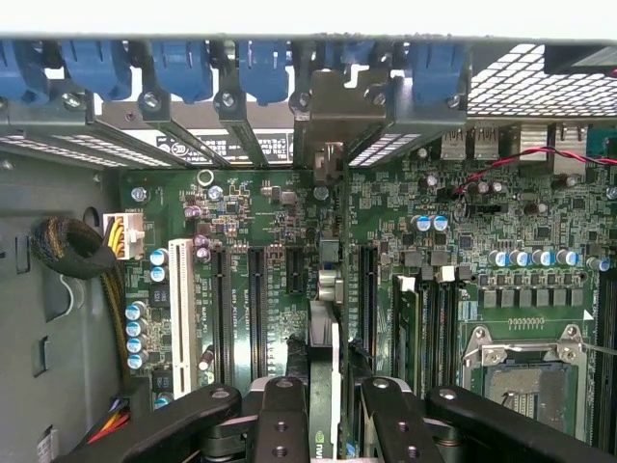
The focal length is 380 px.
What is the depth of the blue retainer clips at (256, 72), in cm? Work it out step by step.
True span ≈ 1.1 cm
Edge pixels: (239, 72), (286, 72)
Apparent span = 286 - 239 = 47 px
Distance = focal length * true span / apparent span = 380 * 1.1 / 47 = 8.9 cm
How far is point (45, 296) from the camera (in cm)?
15.5
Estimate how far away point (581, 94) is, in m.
0.137
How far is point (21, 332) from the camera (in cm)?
14.2
